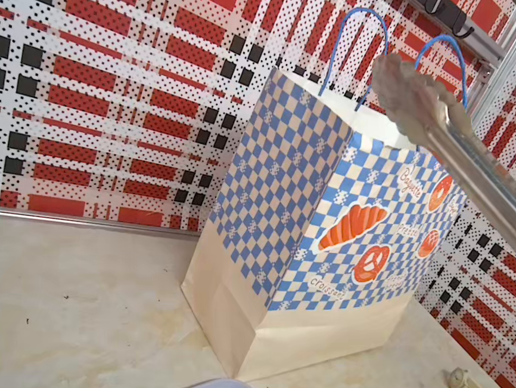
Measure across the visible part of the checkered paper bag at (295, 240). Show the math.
Physical span ≈ 26.9 cm
Edges: (215, 203), (410, 293)
Span in the image = √((410 − 215)² + (293 − 203)²) = 215 px
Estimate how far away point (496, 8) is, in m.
0.73
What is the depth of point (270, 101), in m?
0.40
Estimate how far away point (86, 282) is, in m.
0.45
